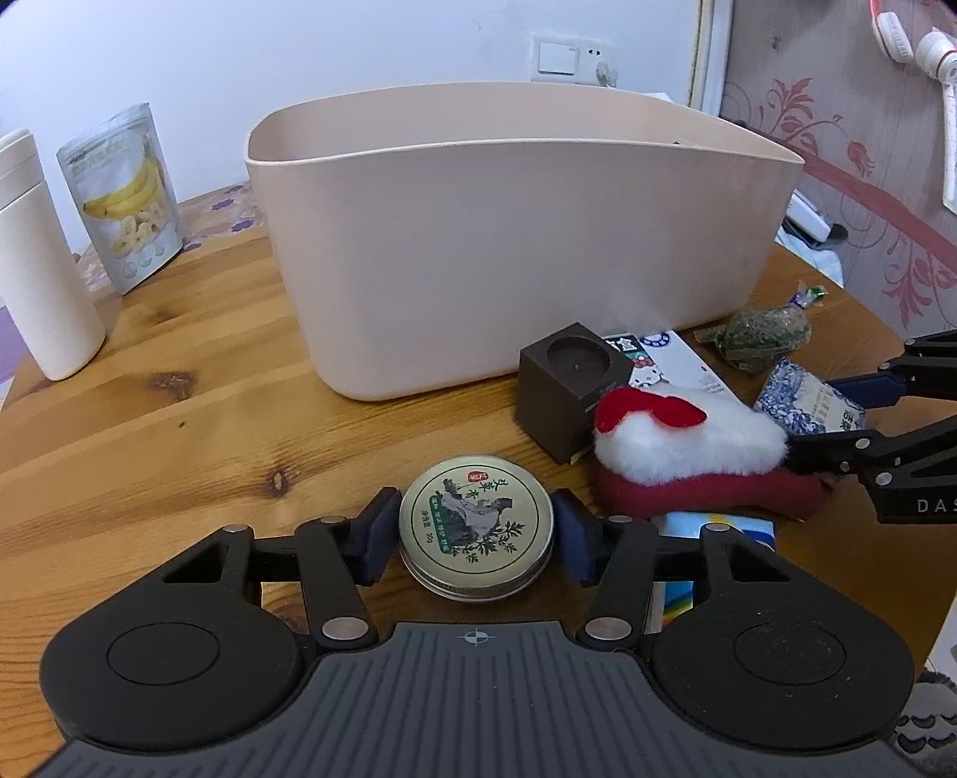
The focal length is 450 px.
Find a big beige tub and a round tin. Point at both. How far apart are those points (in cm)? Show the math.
Big beige tub: at (443, 225), depth: about 13.7 cm
Round tin: at (477, 525), depth: about 12.9 cm
Difference across the image: about 9.4 cm
Depth difference = 13.7 - 12.9 = 0.8 cm
Straight-line distance = sqrt(difference across the image^2 + depth difference^2) = sqrt(9.4^2 + 0.8^2) = 9.4 cm
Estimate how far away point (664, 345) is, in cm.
21.6
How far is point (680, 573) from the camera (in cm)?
9.0
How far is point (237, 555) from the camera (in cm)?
7.9
